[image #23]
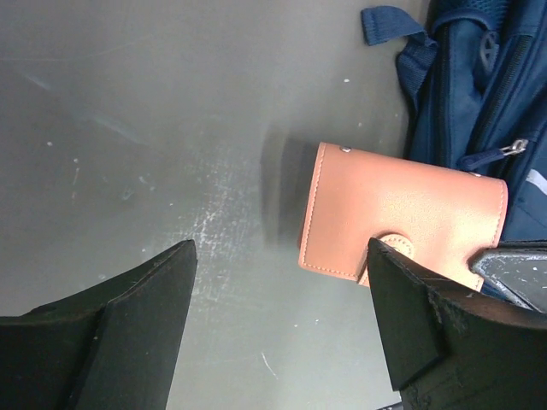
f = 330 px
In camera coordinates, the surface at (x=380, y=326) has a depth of 0.13 m.
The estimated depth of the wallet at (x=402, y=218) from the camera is 0.18 m.
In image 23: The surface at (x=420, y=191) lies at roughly 0.18 m from the camera.
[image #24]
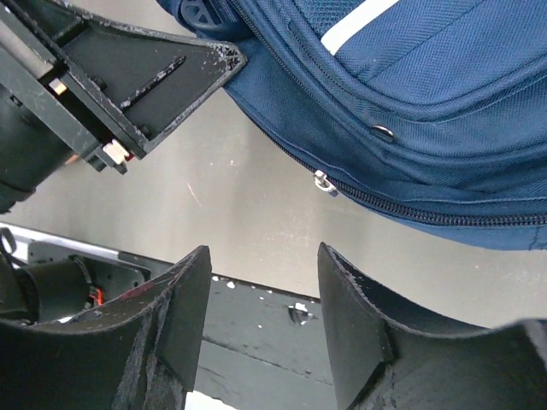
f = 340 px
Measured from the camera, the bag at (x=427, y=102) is 0.14 m away.
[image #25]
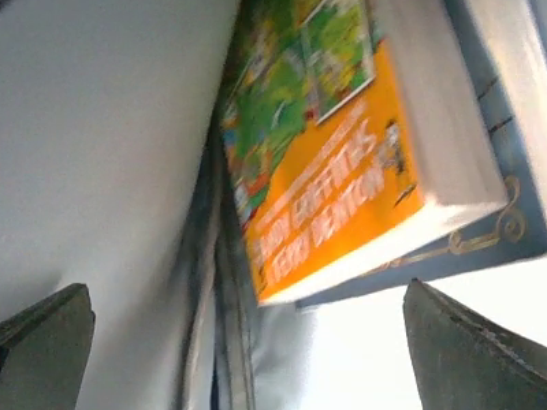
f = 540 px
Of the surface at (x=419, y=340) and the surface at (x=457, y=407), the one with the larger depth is the surface at (x=419, y=340).
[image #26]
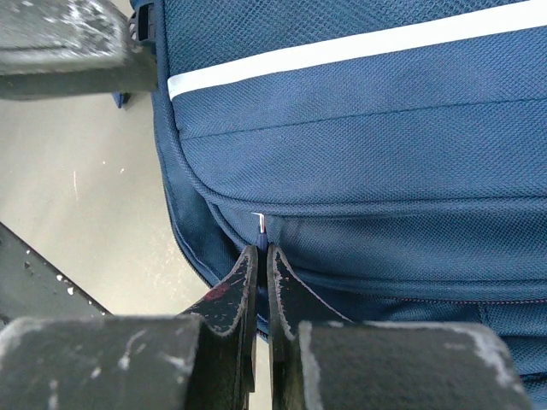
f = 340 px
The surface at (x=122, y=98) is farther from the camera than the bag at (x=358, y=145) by 0.16 m.
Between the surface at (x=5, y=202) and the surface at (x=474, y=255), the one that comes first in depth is the surface at (x=474, y=255).
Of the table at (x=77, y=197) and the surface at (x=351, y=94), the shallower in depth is the surface at (x=351, y=94).
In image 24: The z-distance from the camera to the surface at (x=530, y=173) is 0.14 m.
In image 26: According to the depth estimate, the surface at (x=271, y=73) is 0.12 m from the camera.
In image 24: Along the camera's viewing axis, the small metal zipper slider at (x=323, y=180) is 0.18 m out.
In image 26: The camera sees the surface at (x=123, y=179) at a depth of 0.27 m.
